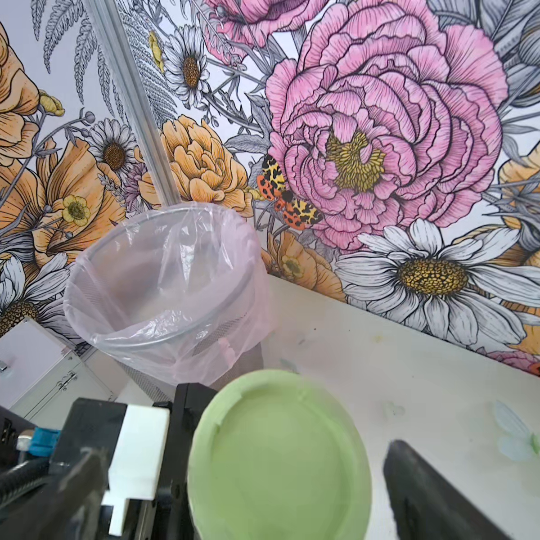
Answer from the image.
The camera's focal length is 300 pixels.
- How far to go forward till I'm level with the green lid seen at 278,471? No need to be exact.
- 2 cm.
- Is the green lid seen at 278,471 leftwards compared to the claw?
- No.
